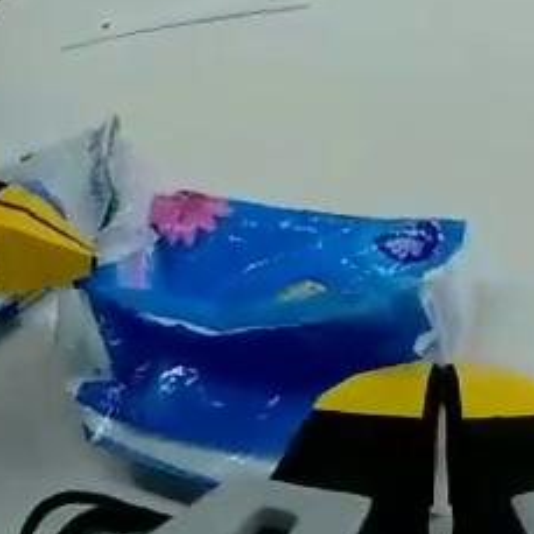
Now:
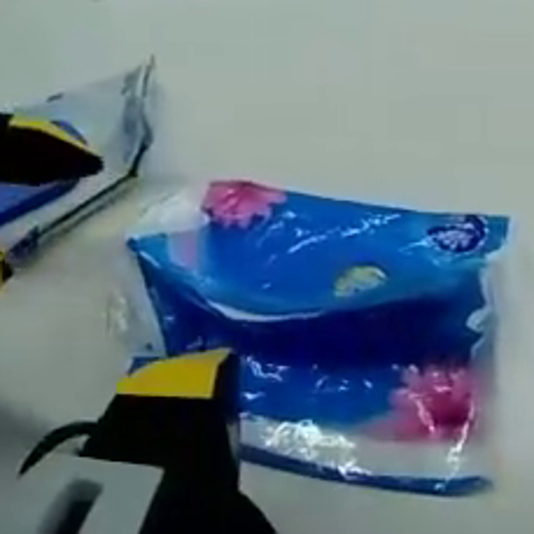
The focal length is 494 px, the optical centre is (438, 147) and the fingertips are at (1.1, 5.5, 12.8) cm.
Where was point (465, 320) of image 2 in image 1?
[411, 345]
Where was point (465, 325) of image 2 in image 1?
[411, 349]
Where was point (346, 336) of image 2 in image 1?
[291, 362]
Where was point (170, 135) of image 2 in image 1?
[136, 192]
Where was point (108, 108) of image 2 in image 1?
[76, 168]
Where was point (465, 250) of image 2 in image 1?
[415, 260]
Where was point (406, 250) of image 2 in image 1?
[351, 261]
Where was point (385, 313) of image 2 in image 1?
[327, 331]
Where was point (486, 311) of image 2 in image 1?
[432, 335]
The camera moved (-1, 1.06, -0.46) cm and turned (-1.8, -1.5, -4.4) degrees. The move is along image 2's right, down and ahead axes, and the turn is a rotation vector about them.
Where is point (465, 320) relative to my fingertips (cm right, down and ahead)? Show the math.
Match in image 1: (411, 345)
Lens distortion: too large to triangulate
Estimated depth ≈ 14.1 cm
Right of the camera ≈ 0.8 cm
Down from the camera ≈ 5.2 cm
Offset = (right, down, depth) - fingertips = (0.8, 5.2, 14.1) - (1.1, 5.5, 12.8) = (-0.3, -0.3, 1.3) cm
Is that point where the fingertips would close? maybe
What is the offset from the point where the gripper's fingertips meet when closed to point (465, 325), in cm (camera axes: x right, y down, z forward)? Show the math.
Match in image 1: (411, 349)
Lens distortion: too large to triangulate
Estimated depth ≈ 14.2 cm
Right of the camera ≈ 0.8 cm
Down from the camera ≈ 5.4 cm
Offset = (right, down, depth) - fingertips = (0.8, 5.4, 14.2) - (1.1, 5.5, 12.8) = (-0.3, -0.1, 1.4) cm
Is that point where the fingertips would close? maybe
